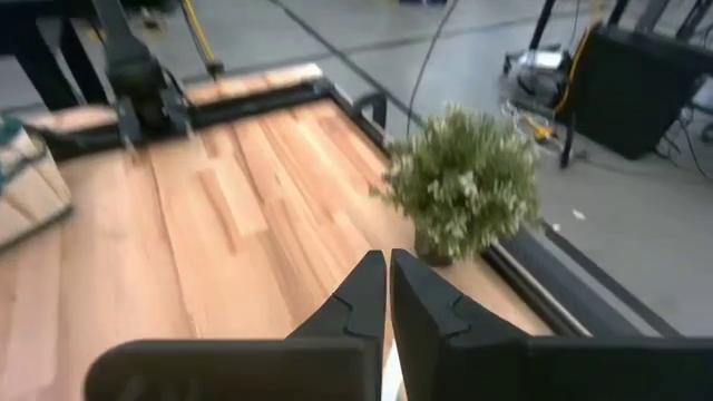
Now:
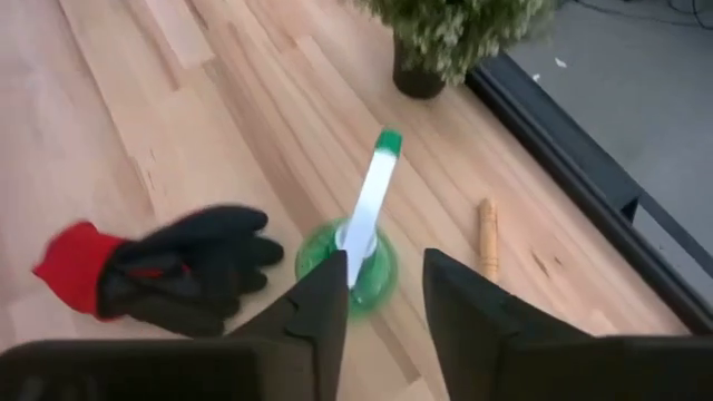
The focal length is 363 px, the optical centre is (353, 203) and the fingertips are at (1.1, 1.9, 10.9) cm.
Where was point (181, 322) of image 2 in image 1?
out of view
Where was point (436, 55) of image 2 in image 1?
[446, 244]
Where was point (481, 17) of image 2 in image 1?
[482, 216]
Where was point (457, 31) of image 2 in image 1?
[462, 228]
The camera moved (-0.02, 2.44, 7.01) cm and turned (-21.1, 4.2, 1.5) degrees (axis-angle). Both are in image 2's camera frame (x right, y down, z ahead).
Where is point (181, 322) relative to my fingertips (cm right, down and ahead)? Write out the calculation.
Same point in image 1: out of view, so can't triangulate
Depth ≈ 28.0 cm
Right of the camera ≈ -13.4 cm
Down from the camera ≈ 9.3 cm
Offset = (right, down, depth) - fingertips = (-13.4, 9.3, 28.0) - (1.1, 1.9, 10.9) = (-14.5, 7.4, 17.1) cm
Is that point where the fingertips would close? no
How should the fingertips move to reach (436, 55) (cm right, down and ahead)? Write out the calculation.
Same point in image 1: (446, 244)
Lens distortion: small
Without the rotation = (446, 244) rotated by (21.1, -4.2, -1.5) degrees = (419, 106)
Shift in y = 106 - 55 = 51 px
Pixels from centre = 106 - 203 = -97 px
Depth = (focal length × move down - pixels from centre × move ahead) / shift = (363 × 2.44 - (-97) × 7.01) / 51 = (885.72 - (-679.97)) / 51 = 1565.69 / 51 = 30.7 cm
Right of the camera ≈ 7.1 cm
Down from the camera ≈ -12.7 cm
Offset = (right, down, depth) - fingertips = (7.1, -12.7, 30.7) - (1.1, 1.9, 10.9) = (6.0, -14.6, 19.8) cm
Is that point where the fingertips would close? no
